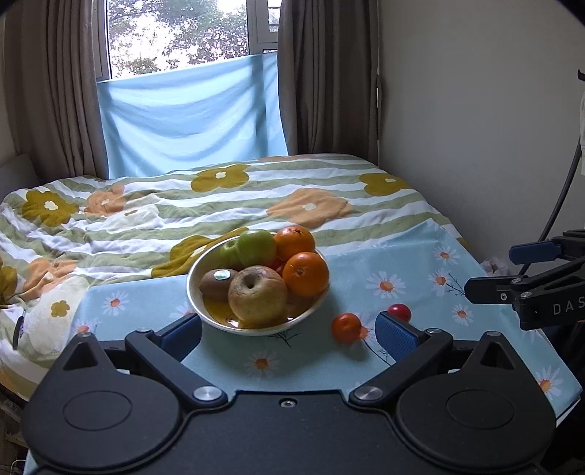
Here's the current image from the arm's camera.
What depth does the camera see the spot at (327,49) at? approx. 3.8 ft
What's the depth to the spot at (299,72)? approx. 4.1 ft
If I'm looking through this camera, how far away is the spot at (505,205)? approx. 2.3 ft
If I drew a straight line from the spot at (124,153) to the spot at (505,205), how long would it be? approx. 6.4 ft
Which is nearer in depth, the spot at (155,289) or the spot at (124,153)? the spot at (155,289)
